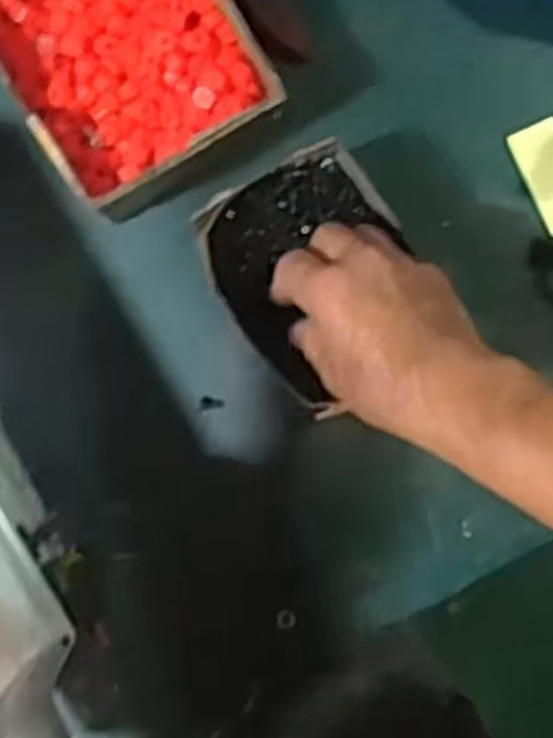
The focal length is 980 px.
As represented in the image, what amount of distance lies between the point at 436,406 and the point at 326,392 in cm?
8.6

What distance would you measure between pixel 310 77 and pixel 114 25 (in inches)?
5.34

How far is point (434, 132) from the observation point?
656mm

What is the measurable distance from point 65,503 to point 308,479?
161mm

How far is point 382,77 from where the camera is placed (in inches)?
25.78

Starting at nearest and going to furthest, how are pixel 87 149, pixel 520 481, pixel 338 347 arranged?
pixel 520 481 → pixel 338 347 → pixel 87 149

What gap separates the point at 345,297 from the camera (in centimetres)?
49.7

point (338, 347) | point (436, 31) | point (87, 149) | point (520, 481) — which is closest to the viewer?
point (520, 481)

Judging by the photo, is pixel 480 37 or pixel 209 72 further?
pixel 480 37

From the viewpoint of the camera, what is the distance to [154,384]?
0.65 metres

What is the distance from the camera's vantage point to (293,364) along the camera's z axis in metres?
0.57

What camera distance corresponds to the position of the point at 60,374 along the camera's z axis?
2.224 feet

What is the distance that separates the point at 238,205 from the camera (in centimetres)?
57.9

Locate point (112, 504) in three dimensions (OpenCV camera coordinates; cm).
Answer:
(-10.6, 8.7, 65.4)

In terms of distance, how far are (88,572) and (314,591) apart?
0.484ft

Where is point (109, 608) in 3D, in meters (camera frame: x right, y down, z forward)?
(-0.107, 0.153, 0.656)

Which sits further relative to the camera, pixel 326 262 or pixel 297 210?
pixel 297 210

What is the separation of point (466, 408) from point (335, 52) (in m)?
0.30

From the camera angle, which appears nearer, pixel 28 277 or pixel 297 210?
pixel 297 210

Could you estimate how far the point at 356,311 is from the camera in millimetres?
493

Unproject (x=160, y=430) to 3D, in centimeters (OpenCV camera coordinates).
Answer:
(-7.6, 4.0, 65.4)

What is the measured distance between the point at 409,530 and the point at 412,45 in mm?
331

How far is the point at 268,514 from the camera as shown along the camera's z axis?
2.167 ft
